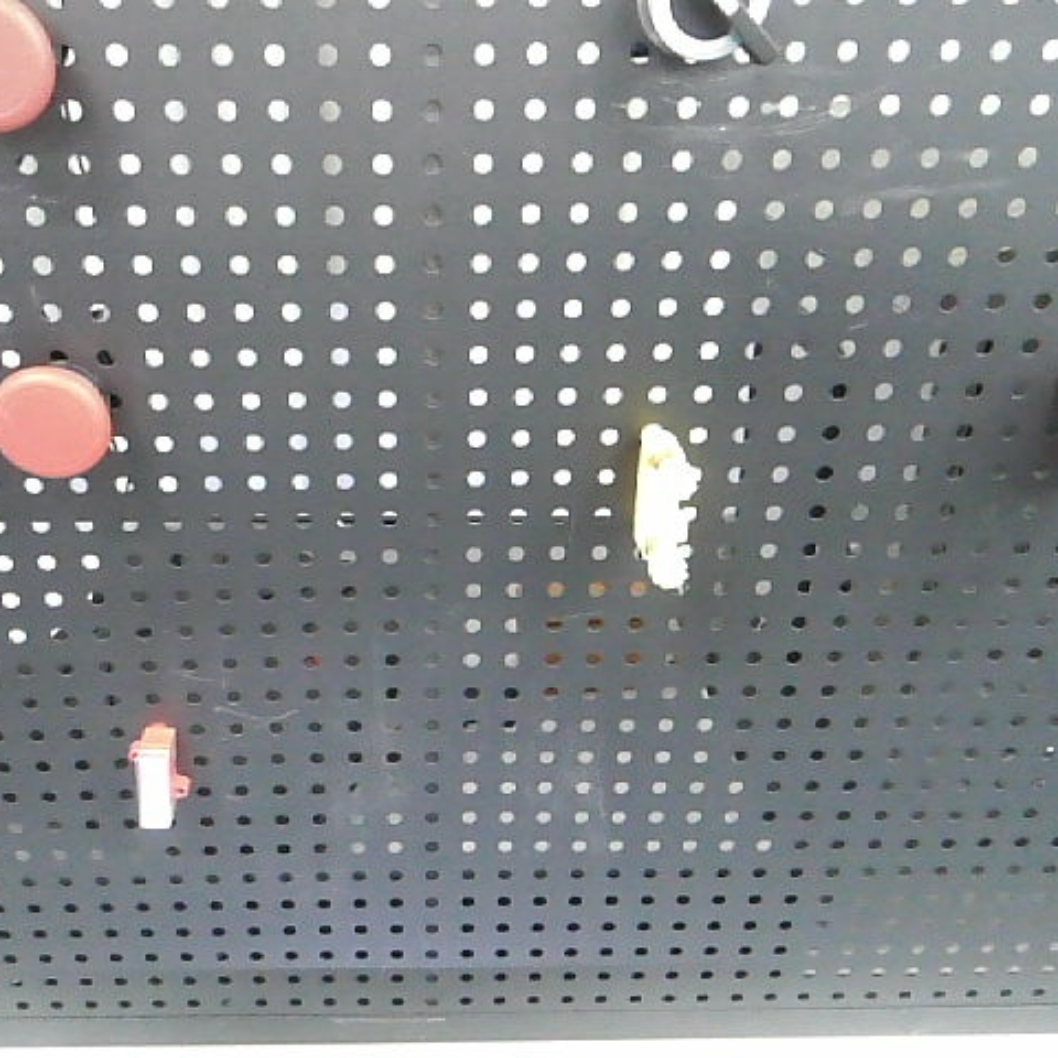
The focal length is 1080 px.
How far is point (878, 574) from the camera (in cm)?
41.5
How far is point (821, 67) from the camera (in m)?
0.336
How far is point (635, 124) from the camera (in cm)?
34.0
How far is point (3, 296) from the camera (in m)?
0.360
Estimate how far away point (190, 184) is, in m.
0.345
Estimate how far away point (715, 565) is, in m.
0.411
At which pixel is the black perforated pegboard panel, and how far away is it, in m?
(865, 761), 0.451 m
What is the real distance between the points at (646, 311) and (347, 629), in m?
0.163
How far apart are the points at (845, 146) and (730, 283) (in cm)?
5.4
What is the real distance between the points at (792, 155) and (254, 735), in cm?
29.2
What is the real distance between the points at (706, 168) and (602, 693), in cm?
20.1
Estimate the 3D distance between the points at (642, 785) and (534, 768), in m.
0.046
